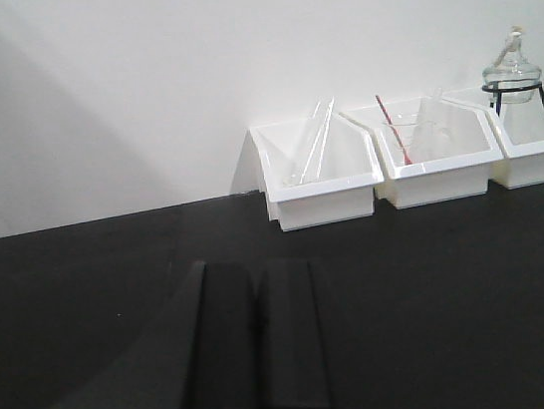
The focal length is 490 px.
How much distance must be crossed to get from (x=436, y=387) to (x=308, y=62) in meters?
0.563

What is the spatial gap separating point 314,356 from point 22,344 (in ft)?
1.675

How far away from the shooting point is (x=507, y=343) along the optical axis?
1.321 feet

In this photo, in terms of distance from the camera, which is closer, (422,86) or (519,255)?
(519,255)

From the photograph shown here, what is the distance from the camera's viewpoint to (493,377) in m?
0.372

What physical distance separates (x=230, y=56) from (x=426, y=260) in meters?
0.446

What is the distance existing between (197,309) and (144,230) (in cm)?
67.6

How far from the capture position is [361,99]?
829 millimetres

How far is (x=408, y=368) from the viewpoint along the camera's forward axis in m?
0.394

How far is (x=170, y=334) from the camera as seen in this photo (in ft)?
0.287

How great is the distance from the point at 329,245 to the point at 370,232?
0.190ft

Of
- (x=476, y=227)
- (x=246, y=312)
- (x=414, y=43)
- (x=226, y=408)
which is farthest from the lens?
(x=414, y=43)

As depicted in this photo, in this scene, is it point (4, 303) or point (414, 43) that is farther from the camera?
point (414, 43)

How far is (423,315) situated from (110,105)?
0.573m

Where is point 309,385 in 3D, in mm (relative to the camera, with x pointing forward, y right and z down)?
(78, 6, 27)

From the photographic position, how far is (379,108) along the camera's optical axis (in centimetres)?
83.5

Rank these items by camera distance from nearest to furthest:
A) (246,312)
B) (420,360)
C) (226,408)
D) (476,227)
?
(226,408)
(246,312)
(420,360)
(476,227)

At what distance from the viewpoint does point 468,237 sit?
573 mm

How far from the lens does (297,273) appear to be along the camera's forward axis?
10.7 cm

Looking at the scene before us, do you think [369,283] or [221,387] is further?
[369,283]

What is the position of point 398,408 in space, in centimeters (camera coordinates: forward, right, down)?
(35.2, 8.6, 13.9)

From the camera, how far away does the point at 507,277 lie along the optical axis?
487 mm

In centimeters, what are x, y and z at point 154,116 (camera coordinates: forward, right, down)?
(79.2, -19.2, -14.4)
